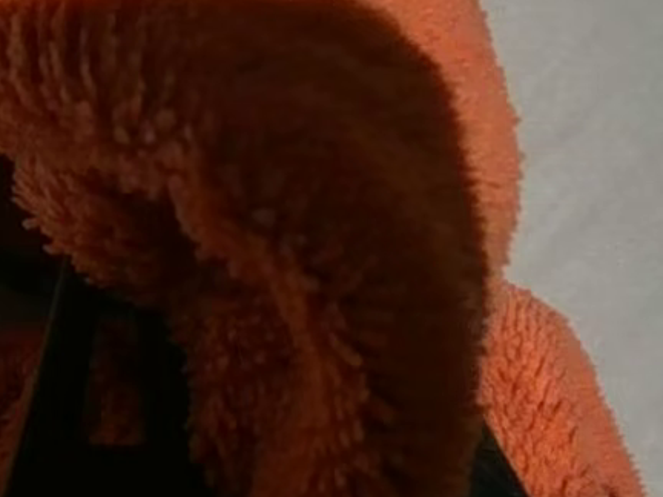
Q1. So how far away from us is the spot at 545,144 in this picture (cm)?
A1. About 17.1 cm from the camera.

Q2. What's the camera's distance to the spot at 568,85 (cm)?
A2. It's roughly 17.3 cm from the lens.

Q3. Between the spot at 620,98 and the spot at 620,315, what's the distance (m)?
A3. Estimated: 0.036 m.

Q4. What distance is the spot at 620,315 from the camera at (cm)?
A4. I'd say 17.2 cm.

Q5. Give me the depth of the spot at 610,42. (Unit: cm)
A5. Close to 17.7 cm.

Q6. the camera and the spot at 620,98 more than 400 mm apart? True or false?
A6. False.

